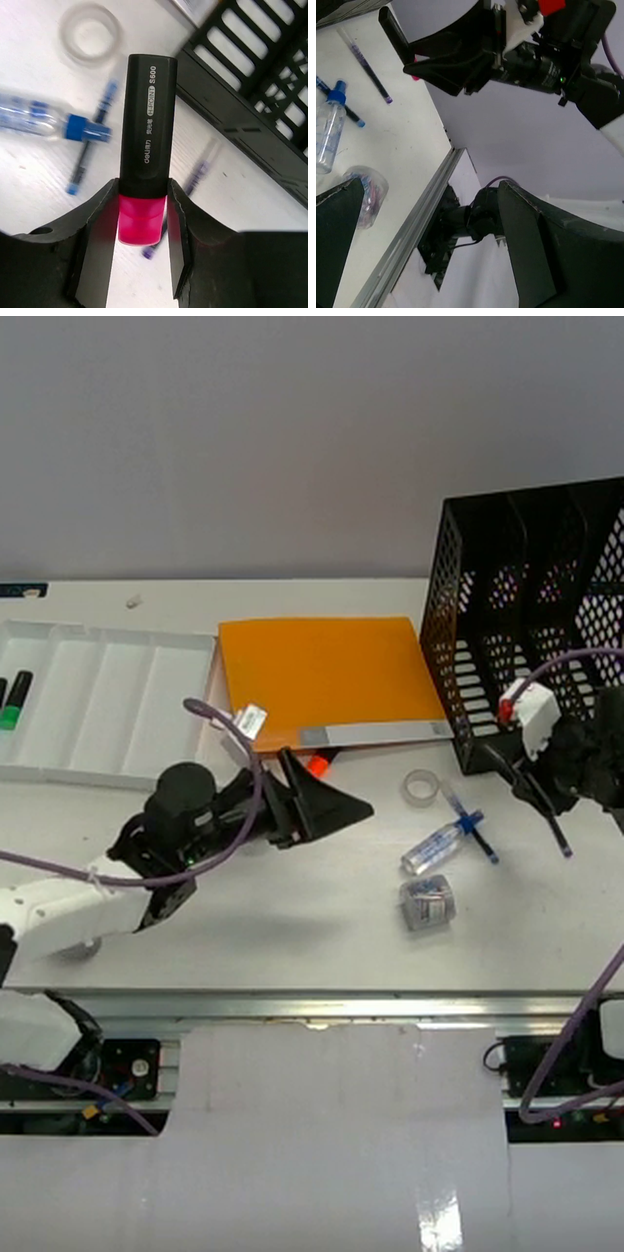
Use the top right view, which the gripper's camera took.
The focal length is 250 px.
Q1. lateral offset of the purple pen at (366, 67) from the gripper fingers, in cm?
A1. left: 11.8 centimetres

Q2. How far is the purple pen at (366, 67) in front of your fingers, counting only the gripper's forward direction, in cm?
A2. 30.0 centimetres

